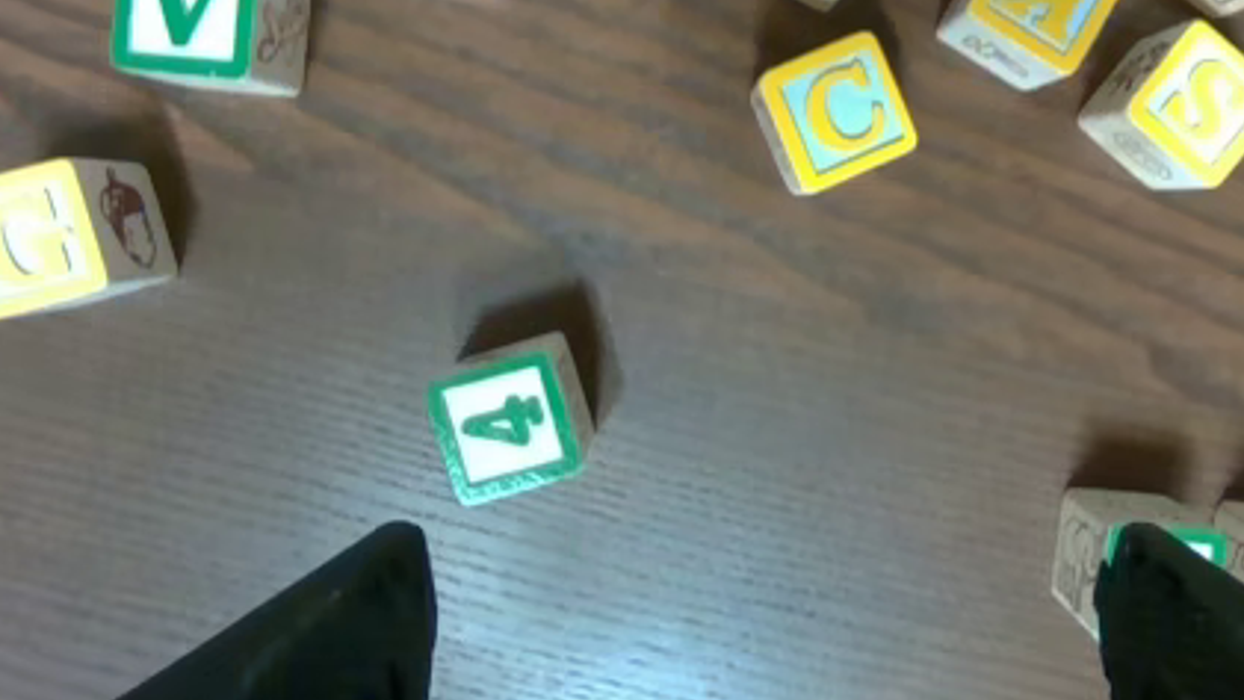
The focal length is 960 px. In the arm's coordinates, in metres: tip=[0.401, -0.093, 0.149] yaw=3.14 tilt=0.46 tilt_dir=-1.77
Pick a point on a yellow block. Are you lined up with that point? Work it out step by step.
Yellow block: at (16, 214)
Spot straight below the gripper: (697, 365)
Offset right in the image ~ -0.151 m
Offset up in the image ~ 0.038 m
Image right, in the arm's axes = (cos(yaw), sin(yaw)) = (cos(3.14), sin(3.14)) = (-1.000, 0.002)
Image up, in the arm's axes = (-sin(yaw), cos(yaw)) = (-0.002, -1.000)
Move = offset right * image right + offset up * image up = -0.151 * (-1.000, 0.002) + 0.038 * (-0.002, -1.000) = (0.151, -0.038) m
Target = tip + move = (0.401, -0.093) + (0.151, -0.038) = (0.552, -0.131) m
Distance to move = sqrt(0.151**2 + (-0.038)**2) = 0.156 m
Lined up (within 0.02 m)? 0.156 >= 0.02, so no
